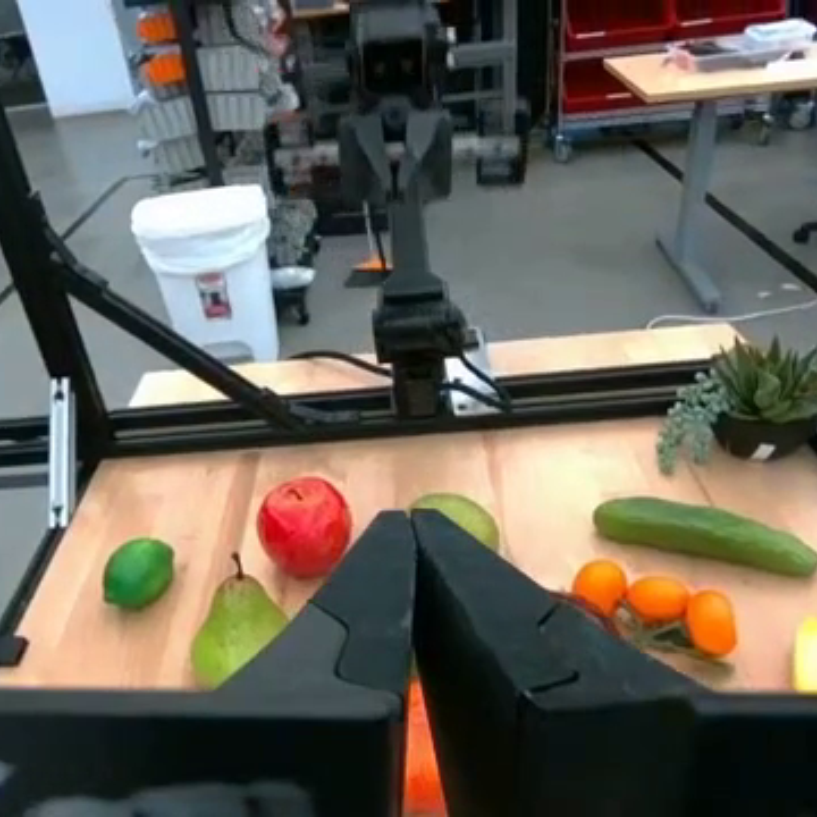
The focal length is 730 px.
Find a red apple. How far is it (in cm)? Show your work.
Location: (302, 518)
Edge pixels: (271, 559), (339, 492)
Apparent size = √((339 - 271)² + (559 - 492)²) = 95 px
True size ≈ 7.8 cm
Depth = focal length × true size / apparent size = 730 × 7.8 / 95 = 59.9 cm
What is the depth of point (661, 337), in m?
0.859
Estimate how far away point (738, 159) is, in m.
3.828
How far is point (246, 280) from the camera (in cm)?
241.2
